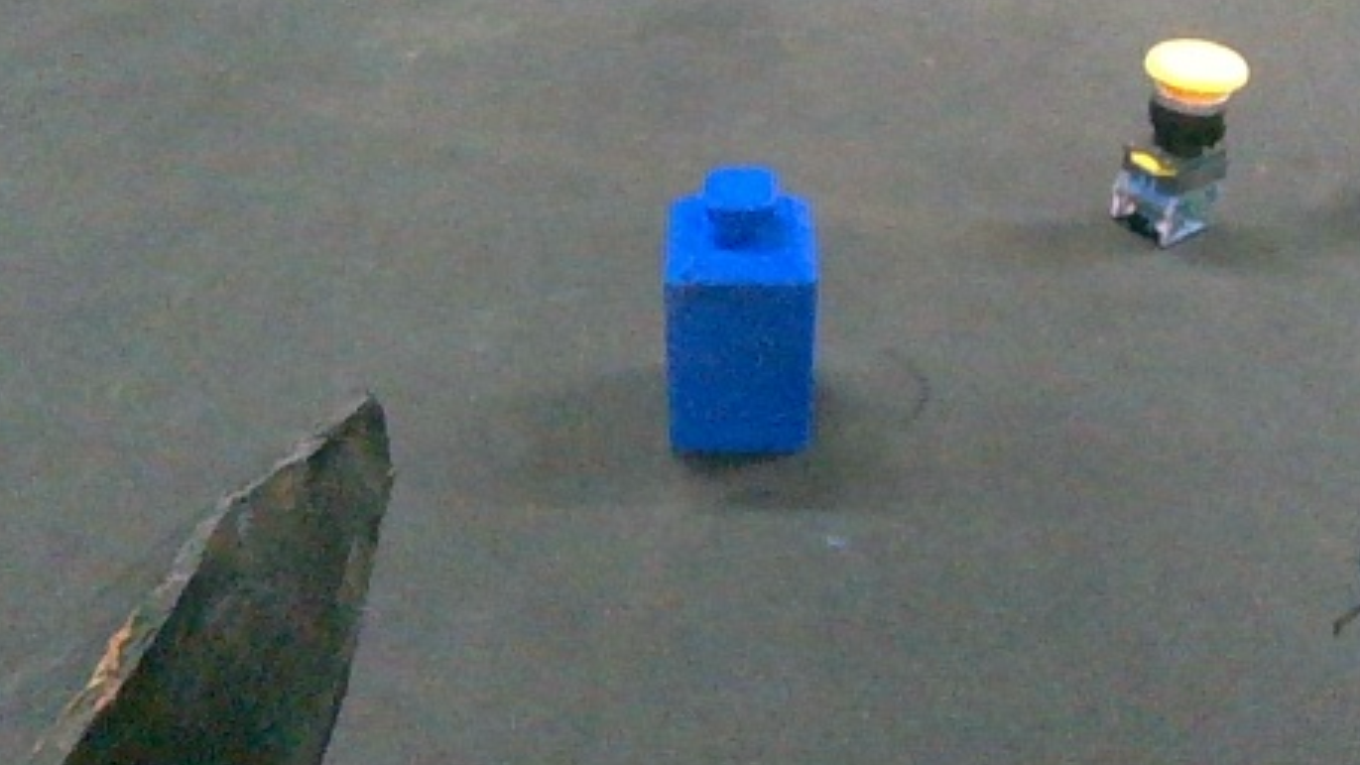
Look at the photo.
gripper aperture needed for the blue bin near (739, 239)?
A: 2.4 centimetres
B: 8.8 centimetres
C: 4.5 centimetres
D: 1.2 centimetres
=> C: 4.5 centimetres
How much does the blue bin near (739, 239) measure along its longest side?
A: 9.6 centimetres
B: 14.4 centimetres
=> A: 9.6 centimetres
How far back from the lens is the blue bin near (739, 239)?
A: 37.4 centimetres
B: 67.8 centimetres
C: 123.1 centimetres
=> A: 37.4 centimetres
